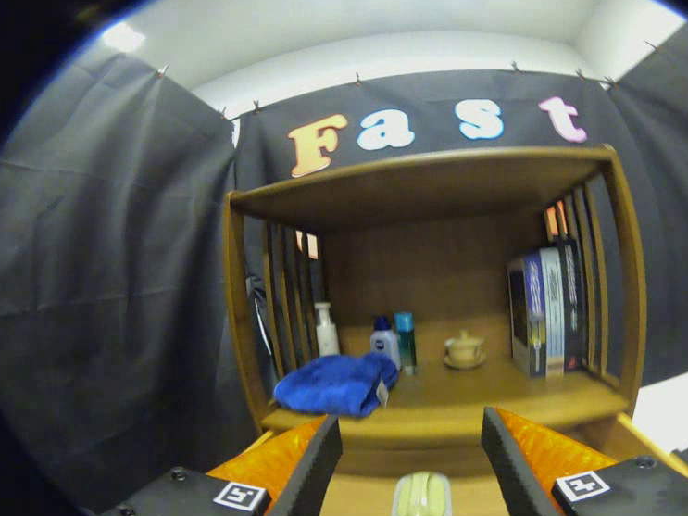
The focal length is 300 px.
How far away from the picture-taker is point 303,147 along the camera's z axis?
1.423 metres

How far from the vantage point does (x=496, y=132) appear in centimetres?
108.6

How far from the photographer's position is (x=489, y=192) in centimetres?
49.6

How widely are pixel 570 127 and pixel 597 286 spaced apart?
1123mm

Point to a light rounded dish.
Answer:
(421,500)

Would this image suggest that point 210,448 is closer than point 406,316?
No

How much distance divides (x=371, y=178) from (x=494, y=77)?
135.0 cm

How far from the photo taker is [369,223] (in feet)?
2.337

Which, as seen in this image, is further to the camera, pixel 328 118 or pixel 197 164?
pixel 328 118

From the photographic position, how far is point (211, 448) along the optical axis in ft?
2.722

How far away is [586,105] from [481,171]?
51.72 inches

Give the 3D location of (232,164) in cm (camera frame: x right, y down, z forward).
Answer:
(-61.7, -58.4, 149.8)

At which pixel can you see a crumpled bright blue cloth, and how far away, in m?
(336,383), 0.439 m

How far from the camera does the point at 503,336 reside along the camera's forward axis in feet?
2.021

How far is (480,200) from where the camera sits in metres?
0.547

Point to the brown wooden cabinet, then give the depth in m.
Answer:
(627, 256), 0.271 m

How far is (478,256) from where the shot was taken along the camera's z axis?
66.4 cm

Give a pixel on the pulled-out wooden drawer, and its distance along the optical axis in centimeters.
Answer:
(354, 515), 24.8 centimeters

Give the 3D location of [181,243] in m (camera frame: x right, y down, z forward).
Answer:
(-0.625, -0.084, 1.044)

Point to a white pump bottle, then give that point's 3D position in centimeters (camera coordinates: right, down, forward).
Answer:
(326, 328), at (-4.2, 17.5, 65.0)

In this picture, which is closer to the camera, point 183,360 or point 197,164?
point 183,360

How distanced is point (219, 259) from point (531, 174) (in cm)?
118.9

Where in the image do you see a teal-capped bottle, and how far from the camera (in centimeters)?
(406, 339), 61.2 centimeters
